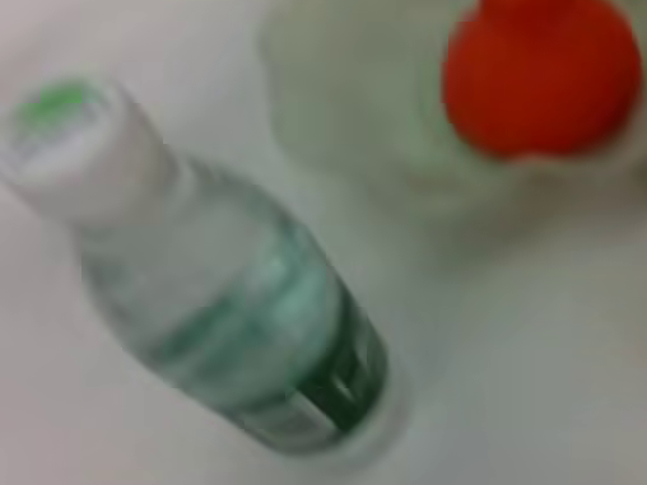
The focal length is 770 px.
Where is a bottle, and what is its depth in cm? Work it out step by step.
Location: (231, 323)
Edge pixels: (119, 339), (253, 183)
Span in pixels = √((253 - 119)² + (339 - 183)²) = 206 px
Real span ≈ 5.4 cm
Distance = focal length · real span / span in pixels = 770 · 5.4 / 206 = 20.2 cm
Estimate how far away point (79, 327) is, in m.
0.360
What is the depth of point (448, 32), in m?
0.395
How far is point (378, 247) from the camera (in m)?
0.343
